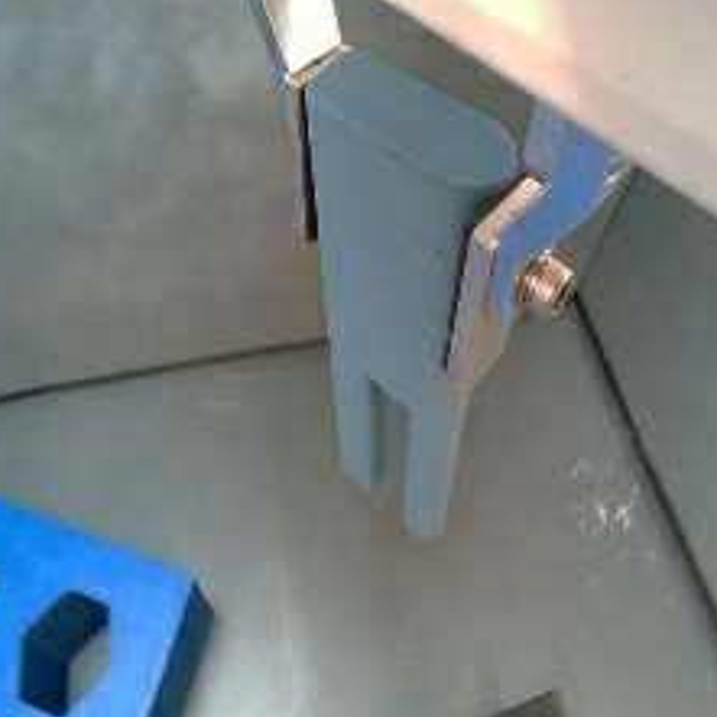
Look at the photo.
From the lens, the spot at (95,498) is about 12.7 inches away.
In this image, the spot at (627,559) is behind the spot at (452,248) by roughly 7.8 inches.
The z-distance from the camera to the spot at (605,682) is 11.1 inches.
